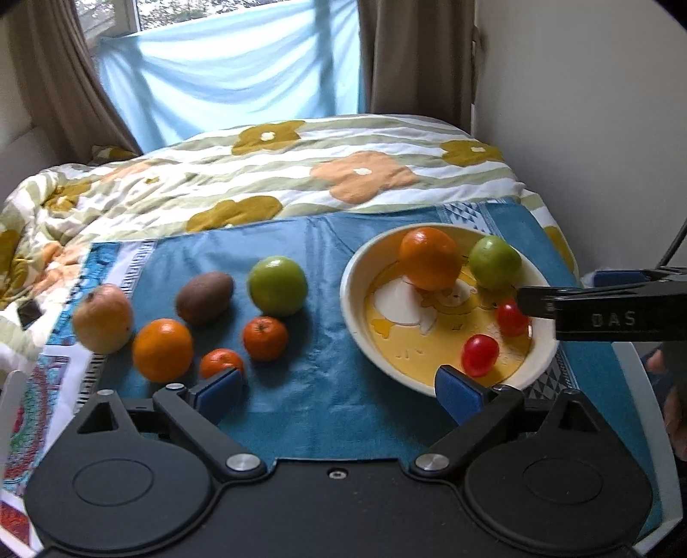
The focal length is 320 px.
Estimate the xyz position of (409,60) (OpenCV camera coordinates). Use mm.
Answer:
(316, -1047, 1108)

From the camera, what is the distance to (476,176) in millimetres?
810

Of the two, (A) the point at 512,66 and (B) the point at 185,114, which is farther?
(B) the point at 185,114

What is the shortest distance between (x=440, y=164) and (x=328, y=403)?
2.882 feet

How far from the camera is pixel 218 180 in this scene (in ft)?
3.022

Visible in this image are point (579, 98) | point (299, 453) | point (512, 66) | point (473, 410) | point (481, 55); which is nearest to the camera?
point (473, 410)

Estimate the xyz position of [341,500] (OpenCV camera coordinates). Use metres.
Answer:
(0.001, 0.038, 0.052)

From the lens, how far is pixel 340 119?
1.122m

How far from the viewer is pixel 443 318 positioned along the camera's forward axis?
28.7 cm

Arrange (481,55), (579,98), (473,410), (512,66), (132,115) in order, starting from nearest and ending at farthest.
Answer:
(473,410) < (579,98) < (512,66) < (481,55) < (132,115)

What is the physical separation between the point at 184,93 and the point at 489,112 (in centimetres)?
144.5

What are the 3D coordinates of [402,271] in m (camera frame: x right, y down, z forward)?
(0.066, -0.027, 0.327)

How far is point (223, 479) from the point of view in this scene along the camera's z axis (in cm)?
5.8

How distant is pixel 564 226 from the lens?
844mm

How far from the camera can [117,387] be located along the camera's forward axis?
0.254m

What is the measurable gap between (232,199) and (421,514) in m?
0.871

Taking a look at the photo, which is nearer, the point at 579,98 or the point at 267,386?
the point at 267,386

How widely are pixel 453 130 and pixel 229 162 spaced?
882 millimetres

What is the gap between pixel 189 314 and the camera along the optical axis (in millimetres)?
282

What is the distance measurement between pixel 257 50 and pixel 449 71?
2.952 ft

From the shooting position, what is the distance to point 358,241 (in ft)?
1.223

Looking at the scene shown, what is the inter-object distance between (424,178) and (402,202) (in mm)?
142

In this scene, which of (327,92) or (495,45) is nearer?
(495,45)
